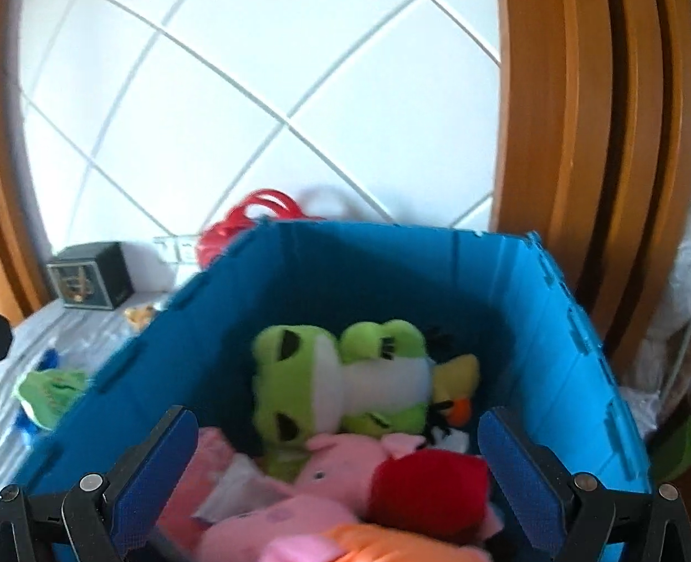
Of the red plush @ (428, 491) and the crate @ (556, 330), the one in front from the camera's view is the red plush.
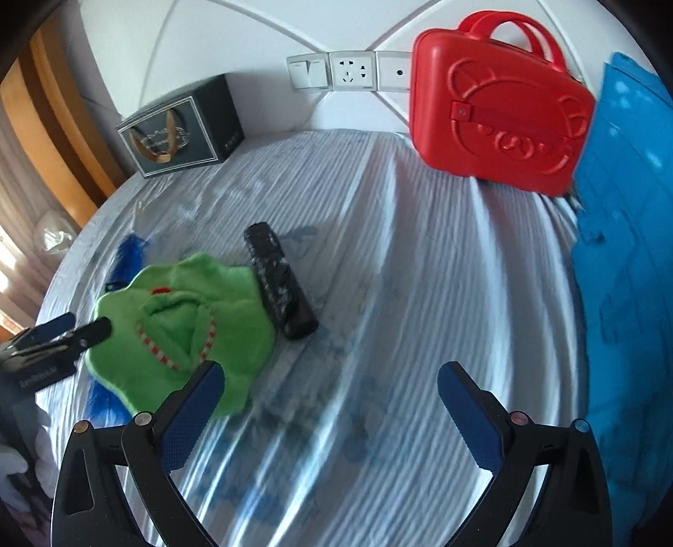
Of the table @ (379, 261) and the green plush @ (181, 320), the one in front from the camera's view is the green plush.
